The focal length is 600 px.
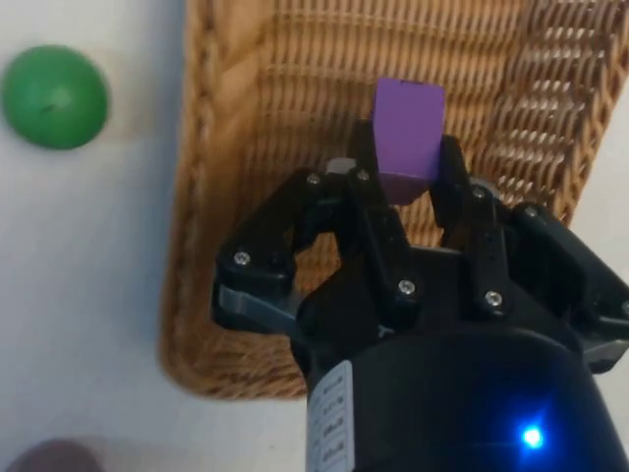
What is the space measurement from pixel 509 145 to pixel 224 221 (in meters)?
0.155

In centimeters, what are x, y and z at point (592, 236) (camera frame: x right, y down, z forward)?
(17.9, -0.6, 39.1)

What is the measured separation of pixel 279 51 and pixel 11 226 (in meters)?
0.160

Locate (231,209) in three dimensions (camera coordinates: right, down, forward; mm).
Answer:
(-42, -18, 298)

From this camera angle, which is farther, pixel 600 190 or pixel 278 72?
pixel 600 190

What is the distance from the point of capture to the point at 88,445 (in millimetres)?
380

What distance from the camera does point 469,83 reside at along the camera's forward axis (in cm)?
31.2

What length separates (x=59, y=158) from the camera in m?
0.292

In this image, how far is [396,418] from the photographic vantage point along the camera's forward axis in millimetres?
106

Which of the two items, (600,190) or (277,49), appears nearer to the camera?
(277,49)

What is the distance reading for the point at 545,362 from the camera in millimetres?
116

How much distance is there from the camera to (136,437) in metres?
0.386

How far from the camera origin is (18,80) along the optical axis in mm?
240

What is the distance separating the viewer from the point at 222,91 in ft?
0.804

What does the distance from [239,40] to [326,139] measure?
7.5 centimetres

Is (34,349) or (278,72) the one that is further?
(34,349)

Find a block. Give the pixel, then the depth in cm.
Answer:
(407, 137), 22.4 cm

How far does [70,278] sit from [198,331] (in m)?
0.084
